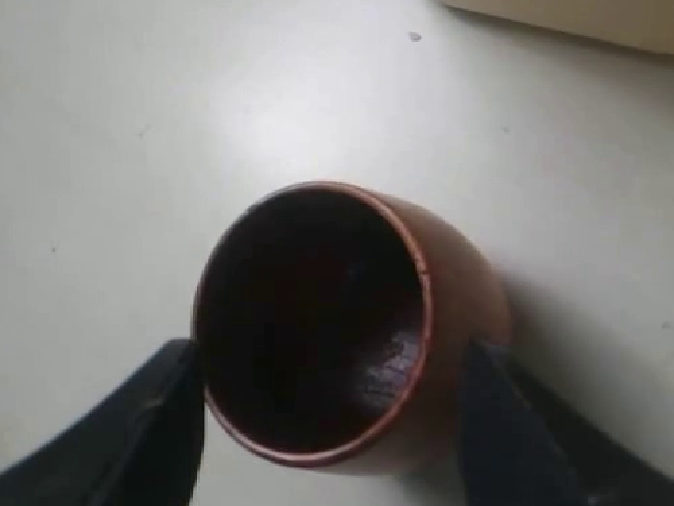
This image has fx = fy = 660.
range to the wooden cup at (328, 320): 216 mm.
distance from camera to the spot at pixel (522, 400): 96 mm.
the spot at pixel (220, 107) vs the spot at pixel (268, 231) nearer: The spot at pixel (268, 231).
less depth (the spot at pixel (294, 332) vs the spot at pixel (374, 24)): The spot at pixel (294, 332).
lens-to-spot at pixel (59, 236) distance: 318 mm.
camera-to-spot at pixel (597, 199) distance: 207 mm.
